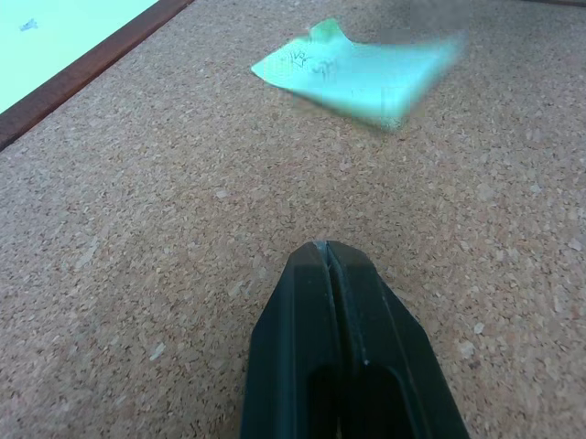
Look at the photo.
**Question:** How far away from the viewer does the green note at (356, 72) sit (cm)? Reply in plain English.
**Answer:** Around 16cm.

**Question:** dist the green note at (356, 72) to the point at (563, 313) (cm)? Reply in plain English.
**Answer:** Around 12cm.

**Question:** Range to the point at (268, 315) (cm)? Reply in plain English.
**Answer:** It's 7cm away.

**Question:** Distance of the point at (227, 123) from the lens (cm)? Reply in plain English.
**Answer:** Looks like 14cm.

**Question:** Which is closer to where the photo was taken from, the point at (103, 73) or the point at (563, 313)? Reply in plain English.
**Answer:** The closer one is the point at (563, 313).

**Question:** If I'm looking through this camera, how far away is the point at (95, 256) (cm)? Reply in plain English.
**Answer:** Approximately 11cm.

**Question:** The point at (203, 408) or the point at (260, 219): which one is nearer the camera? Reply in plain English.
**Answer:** Looks like the point at (203, 408).

